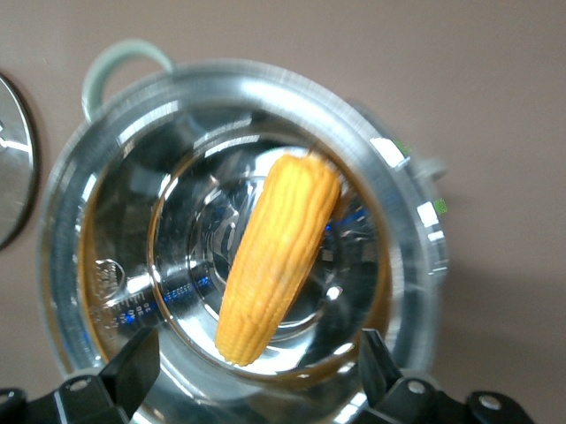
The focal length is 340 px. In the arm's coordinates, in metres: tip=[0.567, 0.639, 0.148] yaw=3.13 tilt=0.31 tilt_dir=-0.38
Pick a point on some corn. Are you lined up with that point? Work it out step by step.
Corn: at (279, 253)
Going straight down, the gripper lands at: (291, 308)
Error right in the image ≈ -0.003 m
Error up in the image ≈ 0.036 m
Image right, in the arm's axes = (cos(yaw), sin(yaw)) = (cos(3.13), sin(3.13)) = (-1.000, 0.012)
Image up, in the arm's axes = (-sin(yaw), cos(yaw)) = (-0.012, -1.000)
Move = error right × image right + error up × image up = -0.003 × (-1.000, 0.012) + 0.036 × (-0.012, -1.000) = (0.003, -0.036) m
Goal = tip + move = (0.567, 0.639) + (0.003, -0.036) = (0.570, 0.603) m
Length of the move = √(0.003² + (-0.036)²) = 0.036 m
Lined up (within 0.02 m)? 0.036 ≥ 0.02, so no
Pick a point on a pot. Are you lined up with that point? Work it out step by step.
Pot: at (416, 256)
Going straight down, the gripper lands at: (291, 308)
Error right in the image ≈ 0.071 m
Error up in the image ≈ 0.038 m
Image right, in the arm's axes = (cos(yaw), sin(yaw)) = (cos(3.13), sin(3.13)) = (-1.000, 0.012)
Image up, in the arm's axes = (-sin(yaw), cos(yaw)) = (-0.012, -1.000)
Move = error right × image right + error up × image up = 0.071 × (-1.000, 0.012) + 0.038 × (-0.012, -1.000) = (-0.071, -0.037) m
Goal = tip + move = (0.567, 0.639) + (-0.071, -0.037) = (0.496, 0.602) m
Length of the move = √((-0.071)² + (-0.037)²) = 0.080 m
Lined up (within 0.02 m)? 0.080 ≥ 0.02, so no
